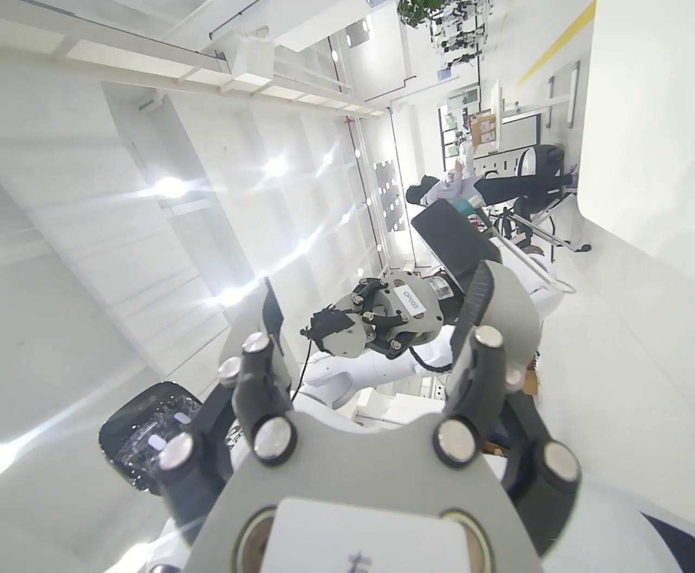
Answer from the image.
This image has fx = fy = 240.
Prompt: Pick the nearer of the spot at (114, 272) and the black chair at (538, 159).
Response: the black chair at (538, 159)

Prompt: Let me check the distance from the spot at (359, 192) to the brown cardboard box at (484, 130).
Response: 4.87 m

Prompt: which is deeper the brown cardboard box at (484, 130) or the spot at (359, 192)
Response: the spot at (359, 192)

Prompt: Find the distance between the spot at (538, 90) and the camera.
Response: 2.81 m

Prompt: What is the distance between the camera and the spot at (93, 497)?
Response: 2.83 m

